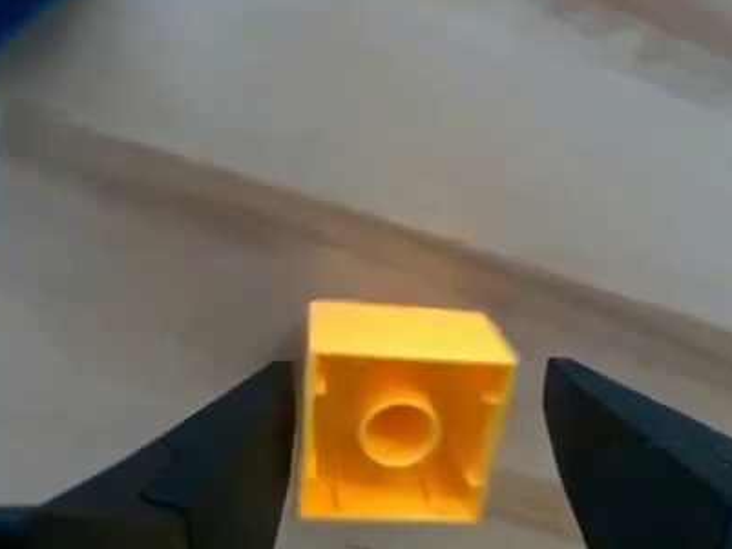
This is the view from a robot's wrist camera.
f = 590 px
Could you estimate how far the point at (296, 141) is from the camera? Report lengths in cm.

9.9 cm

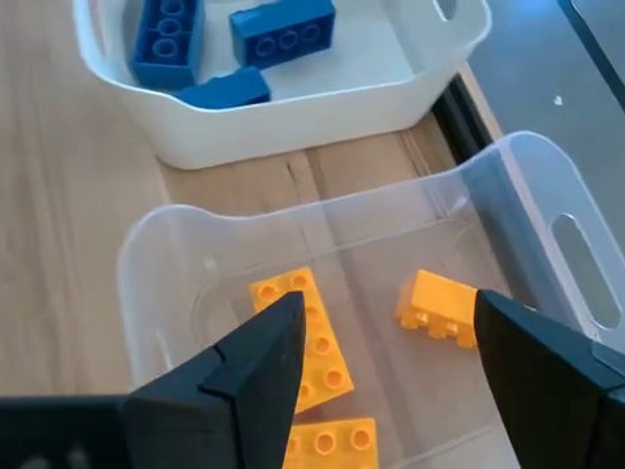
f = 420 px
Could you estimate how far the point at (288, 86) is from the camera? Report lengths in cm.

28.4 cm

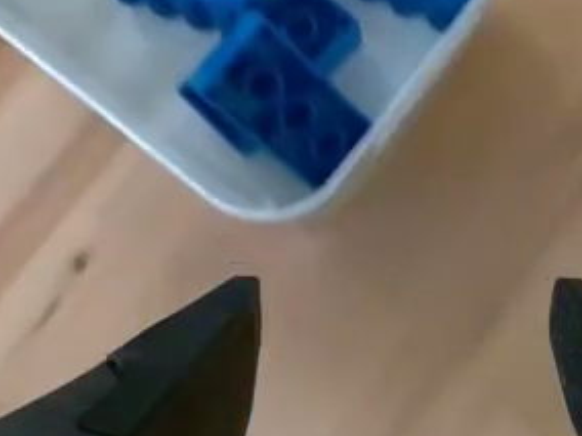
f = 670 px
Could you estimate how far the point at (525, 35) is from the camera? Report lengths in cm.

24.9 cm

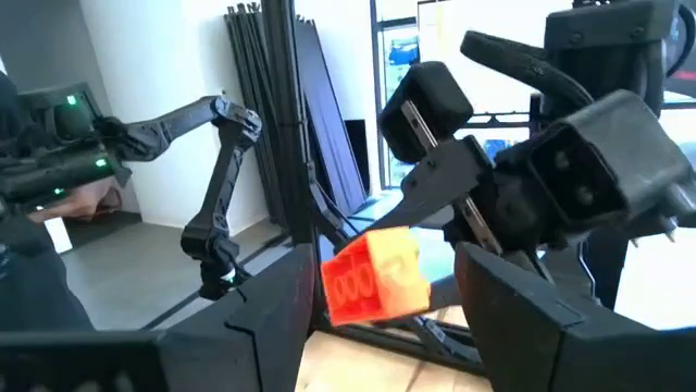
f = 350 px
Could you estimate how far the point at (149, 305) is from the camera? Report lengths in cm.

223.5 cm

